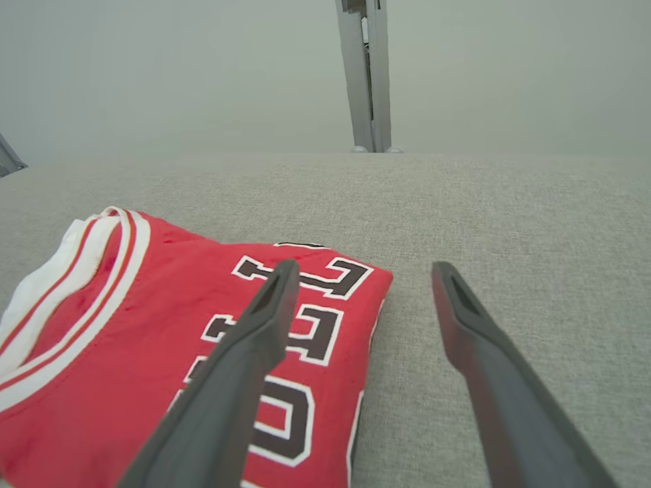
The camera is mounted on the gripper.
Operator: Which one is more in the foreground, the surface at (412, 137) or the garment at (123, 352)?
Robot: the garment at (123, 352)
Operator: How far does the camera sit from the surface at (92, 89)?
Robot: approx. 733 millimeters
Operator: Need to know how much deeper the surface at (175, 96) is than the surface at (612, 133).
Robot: approx. 190 millimeters
